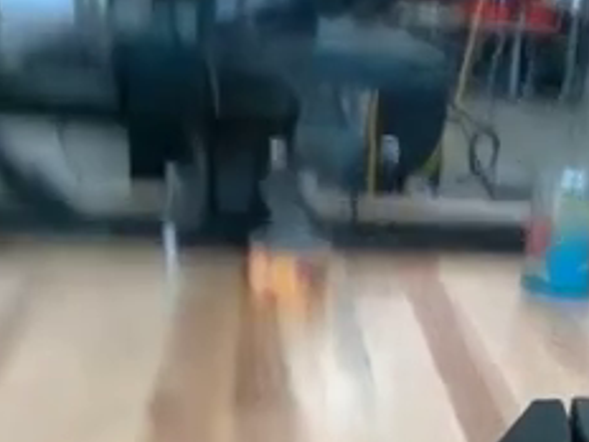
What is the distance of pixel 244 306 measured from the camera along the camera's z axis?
0.628m

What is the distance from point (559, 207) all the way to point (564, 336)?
0.112 m

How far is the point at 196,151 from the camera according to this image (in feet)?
2.499

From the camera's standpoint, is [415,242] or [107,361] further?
[415,242]

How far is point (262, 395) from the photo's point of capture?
0.498 metres

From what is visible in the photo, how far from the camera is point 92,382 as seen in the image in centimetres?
50.7

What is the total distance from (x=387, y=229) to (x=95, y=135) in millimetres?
597

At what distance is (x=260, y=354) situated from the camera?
1.813 feet

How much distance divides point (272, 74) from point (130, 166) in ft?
1.896

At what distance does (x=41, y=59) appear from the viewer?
122.2 cm

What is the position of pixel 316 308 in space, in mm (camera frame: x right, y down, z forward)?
(18, 66, 630)

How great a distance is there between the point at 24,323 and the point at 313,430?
222mm

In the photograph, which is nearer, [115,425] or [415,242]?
[115,425]

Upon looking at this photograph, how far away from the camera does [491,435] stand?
0.457m

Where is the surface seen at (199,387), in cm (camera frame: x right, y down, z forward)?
(-5.4, 9.8, 50.4)

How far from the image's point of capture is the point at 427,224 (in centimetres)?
80.2

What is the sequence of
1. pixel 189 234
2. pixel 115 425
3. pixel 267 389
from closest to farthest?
pixel 115 425, pixel 267 389, pixel 189 234

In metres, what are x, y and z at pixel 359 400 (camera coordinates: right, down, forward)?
(0.039, 0.107, 0.494)

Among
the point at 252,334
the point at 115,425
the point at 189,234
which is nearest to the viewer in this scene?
the point at 115,425

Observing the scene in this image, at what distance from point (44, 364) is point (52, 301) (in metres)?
0.101

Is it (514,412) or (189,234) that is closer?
(514,412)

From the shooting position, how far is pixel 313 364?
1.768 ft

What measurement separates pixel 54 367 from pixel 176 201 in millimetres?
297
